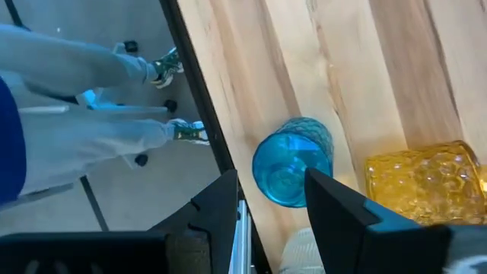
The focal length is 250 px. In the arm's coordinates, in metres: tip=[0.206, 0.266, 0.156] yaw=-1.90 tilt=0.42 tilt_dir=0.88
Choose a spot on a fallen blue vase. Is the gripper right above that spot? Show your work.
Fallen blue vase: pixel (291, 161)
Going straight down, the gripper lands at: (303, 142)
Offset right in the image: about -0.006 m
Offset up in the image: about -0.011 m
Image right, in the arm's axes = (cos(yaw), sin(yaw)) = (cos(-1.90), sin(-1.90)) = (-0.323, -0.946)
Image up, in the arm's axes = (-sin(yaw), cos(yaw)) = (0.946, -0.323)
Move = offset right * image right + offset up * image up = -0.006 * (-0.323, -0.946) + (-0.011) * (0.946, -0.323) = (-0.008, 0.009) m
Target = tip + move = (0.206, 0.266) + (-0.008, 0.009) = (0.198, 0.275) m
Length of the move = sqrt((-0.008)^2 + 0.009^2) = 0.012 m
Lined up (within 0.02 m)? 0.012 < 0.02, so yes
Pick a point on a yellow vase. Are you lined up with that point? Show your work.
Yellow vase: pixel (426, 186)
Going straight down, the gripper lands at: (303, 142)
Offset right in the image: about 0.088 m
Offset up in the image: about -0.034 m
Image right, in the arm's axes = (cos(yaw), sin(yaw)) = (cos(-1.90), sin(-1.90)) = (-0.323, -0.946)
Image up, in the arm's axes = (-sin(yaw), cos(yaw)) = (0.946, -0.323)
Move = offset right * image right + offset up * image up = 0.088 * (-0.323, -0.946) + (-0.034) * (0.946, -0.323) = (-0.061, -0.072) m
Target = tip + move = (0.206, 0.266) + (-0.061, -0.072) = (0.145, 0.194) m
Length of the move = sqrt((-0.061)^2 + (-0.072)^2) = 0.094 m
Lined up (within 0.02 m)? 0.094 >= 0.02, so no
